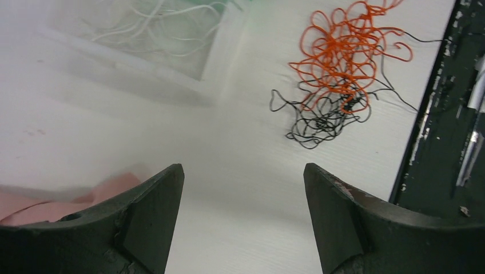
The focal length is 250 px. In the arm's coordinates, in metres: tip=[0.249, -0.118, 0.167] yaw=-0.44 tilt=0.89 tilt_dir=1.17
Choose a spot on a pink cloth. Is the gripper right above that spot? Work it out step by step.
Pink cloth: pixel (24, 210)
Going straight down, the gripper lands at: (251, 153)
Offset right in the image ≈ -0.256 m
Offset up in the image ≈ -0.061 m
Image right, in the arm's axes = (cos(yaw), sin(yaw)) = (cos(-0.44), sin(-0.44)) = (0.905, -0.426)
Image up, in the arm's axes = (-sin(yaw), cos(yaw)) = (0.426, 0.905)
Move = offset right × image right + offset up × image up = -0.256 × (0.905, -0.426) + (-0.061) × (0.426, 0.905) = (-0.258, 0.054) m
Goal = tip + move = (0.249, -0.118) + (-0.258, 0.054) = (-0.009, -0.064) m
Length of the move = √((-0.258)² + 0.054²) = 0.264 m
Lined up (within 0.02 m)? 0.264 ≥ 0.02, so no
